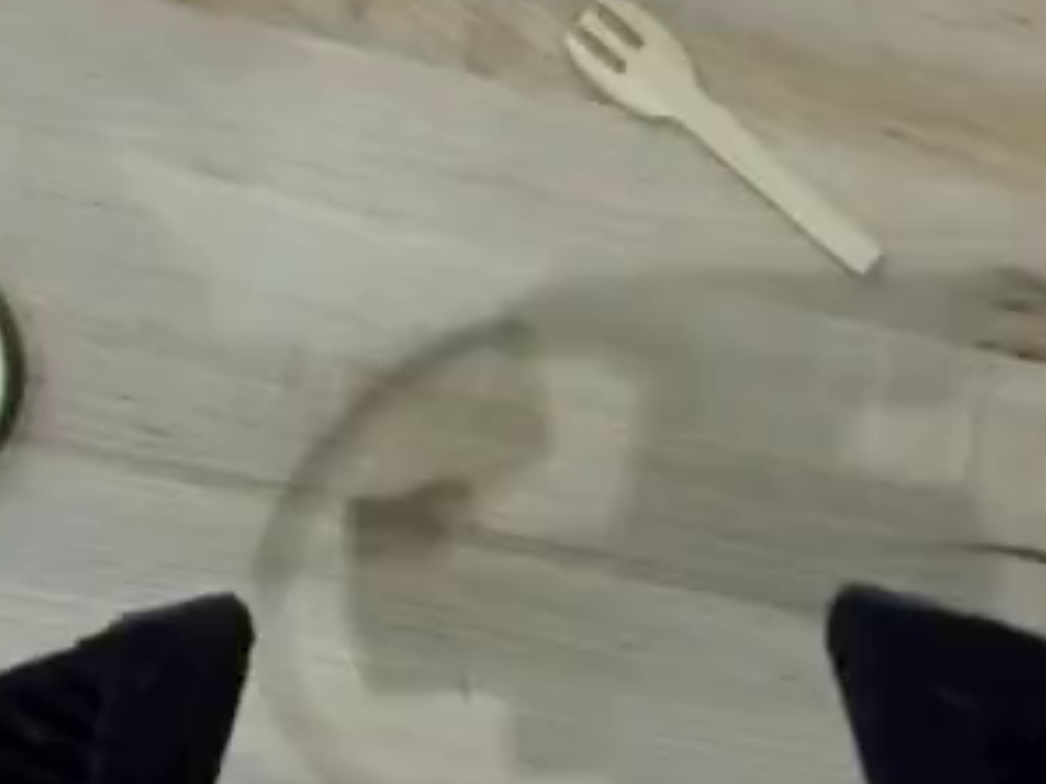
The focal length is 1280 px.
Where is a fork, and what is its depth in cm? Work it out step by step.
Position in the image: (627, 54)
Edges: (584, 10), (809, 235)
Apparent size = √((809 − 584)² + (235 − 10)²) = 318 px
Real size ≈ 9.4 cm
Distance = focal length × real size / apparent size = 1280 × 9.4 / 318 = 37.8 cm
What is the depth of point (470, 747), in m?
0.403
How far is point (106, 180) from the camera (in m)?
0.377
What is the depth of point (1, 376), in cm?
37.1
